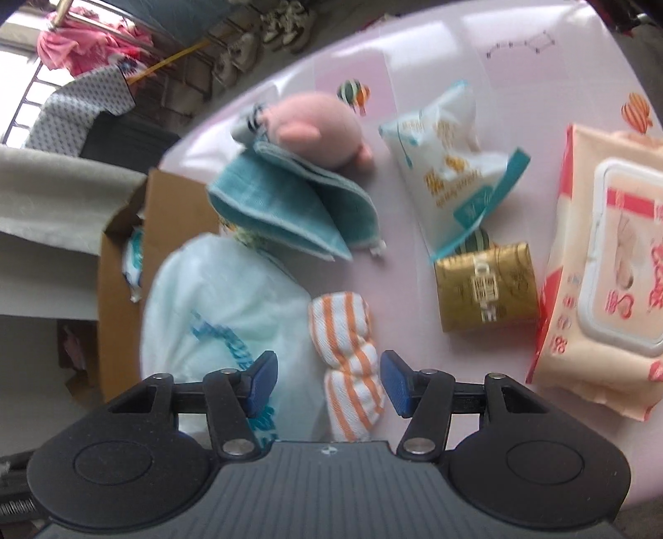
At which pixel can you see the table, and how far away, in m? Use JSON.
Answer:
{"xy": [518, 54], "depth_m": 0.191}

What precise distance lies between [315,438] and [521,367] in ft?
0.588

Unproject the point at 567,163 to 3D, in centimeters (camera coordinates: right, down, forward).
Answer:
(16.2, -8.3, 15.3)

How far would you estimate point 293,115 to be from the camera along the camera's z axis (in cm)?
22.4

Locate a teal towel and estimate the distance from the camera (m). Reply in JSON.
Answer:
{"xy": [290, 207], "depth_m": 0.263}

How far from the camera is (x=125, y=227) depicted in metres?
0.497

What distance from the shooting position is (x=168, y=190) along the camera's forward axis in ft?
1.179

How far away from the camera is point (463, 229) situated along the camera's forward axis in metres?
0.217

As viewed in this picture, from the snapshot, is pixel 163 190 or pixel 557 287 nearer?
pixel 557 287

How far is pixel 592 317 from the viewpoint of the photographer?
135 mm

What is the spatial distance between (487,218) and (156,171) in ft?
1.262

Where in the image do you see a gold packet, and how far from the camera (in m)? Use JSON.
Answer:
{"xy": [485, 286], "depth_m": 0.195}

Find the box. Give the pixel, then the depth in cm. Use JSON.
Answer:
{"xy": [120, 265], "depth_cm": 51.9}

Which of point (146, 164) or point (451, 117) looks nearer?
point (451, 117)

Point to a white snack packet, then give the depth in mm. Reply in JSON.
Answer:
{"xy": [444, 166], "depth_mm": 203}

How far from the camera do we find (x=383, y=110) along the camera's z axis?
10.74 inches

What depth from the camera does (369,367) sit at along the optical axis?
0.238 metres

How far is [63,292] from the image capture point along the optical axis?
71.7cm

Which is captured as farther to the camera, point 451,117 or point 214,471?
point 451,117

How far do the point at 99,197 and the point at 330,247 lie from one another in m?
0.926

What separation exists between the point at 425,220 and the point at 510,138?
0.106 metres

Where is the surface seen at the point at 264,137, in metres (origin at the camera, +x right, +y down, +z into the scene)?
(-0.055, -0.125, 0.240)

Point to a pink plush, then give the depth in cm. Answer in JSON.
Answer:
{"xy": [319, 125], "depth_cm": 23.0}
